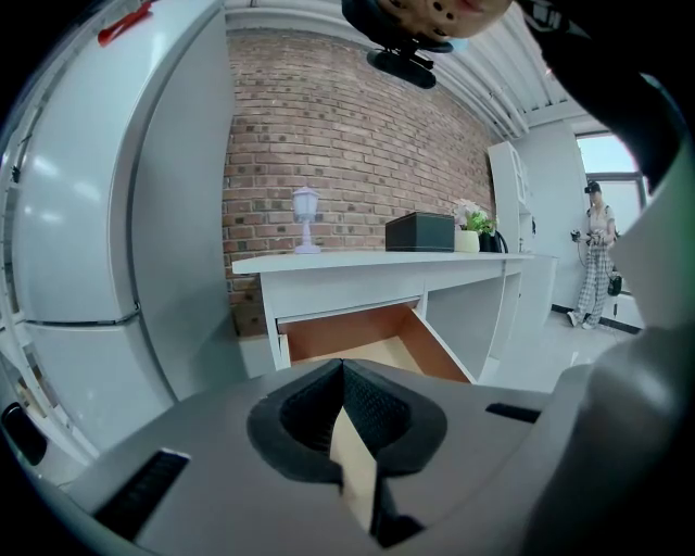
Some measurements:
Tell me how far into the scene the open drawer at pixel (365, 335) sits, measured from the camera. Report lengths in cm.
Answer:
35.2 cm
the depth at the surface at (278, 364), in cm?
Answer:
24.4 cm
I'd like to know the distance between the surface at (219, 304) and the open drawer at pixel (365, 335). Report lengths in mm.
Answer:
526 mm
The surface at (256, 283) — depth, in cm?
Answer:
71.6 cm
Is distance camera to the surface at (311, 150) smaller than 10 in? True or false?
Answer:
false
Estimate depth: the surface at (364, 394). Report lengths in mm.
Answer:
79 mm
